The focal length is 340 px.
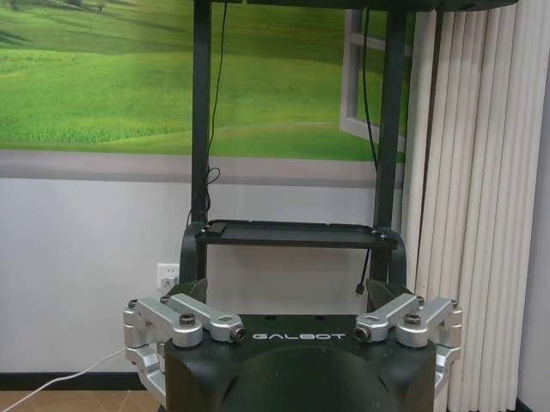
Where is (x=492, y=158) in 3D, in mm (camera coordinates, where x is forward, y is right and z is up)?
(933, 622, 141)

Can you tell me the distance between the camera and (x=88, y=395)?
42.05 inches

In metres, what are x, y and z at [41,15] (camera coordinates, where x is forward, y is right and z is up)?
(0.949, -0.650, 0.551)

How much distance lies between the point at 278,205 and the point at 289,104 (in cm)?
31.2

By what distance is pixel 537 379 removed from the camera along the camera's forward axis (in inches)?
38.22

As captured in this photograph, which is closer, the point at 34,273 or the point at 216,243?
the point at 216,243

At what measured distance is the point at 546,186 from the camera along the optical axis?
94.9 centimetres

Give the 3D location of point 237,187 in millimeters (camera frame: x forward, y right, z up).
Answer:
(1043, -102, 65)

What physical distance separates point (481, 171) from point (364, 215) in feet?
1.14

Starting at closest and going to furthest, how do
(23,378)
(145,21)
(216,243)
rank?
1. (216,243)
2. (145,21)
3. (23,378)

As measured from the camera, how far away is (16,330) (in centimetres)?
106.0

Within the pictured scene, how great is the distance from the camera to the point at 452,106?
3.006 feet

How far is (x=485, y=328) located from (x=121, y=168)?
1185 millimetres

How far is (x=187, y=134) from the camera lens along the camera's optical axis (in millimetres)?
1014

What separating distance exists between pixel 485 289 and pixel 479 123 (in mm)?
479

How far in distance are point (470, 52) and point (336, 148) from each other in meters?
0.44

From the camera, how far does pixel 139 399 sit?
1061 mm

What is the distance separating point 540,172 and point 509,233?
0.663 ft

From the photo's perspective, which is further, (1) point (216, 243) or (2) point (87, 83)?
(2) point (87, 83)

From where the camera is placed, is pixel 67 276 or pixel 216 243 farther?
pixel 67 276

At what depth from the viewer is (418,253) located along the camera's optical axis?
0.97 meters

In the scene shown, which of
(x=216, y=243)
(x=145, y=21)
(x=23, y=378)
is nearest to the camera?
(x=216, y=243)

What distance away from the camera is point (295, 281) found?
1095 mm
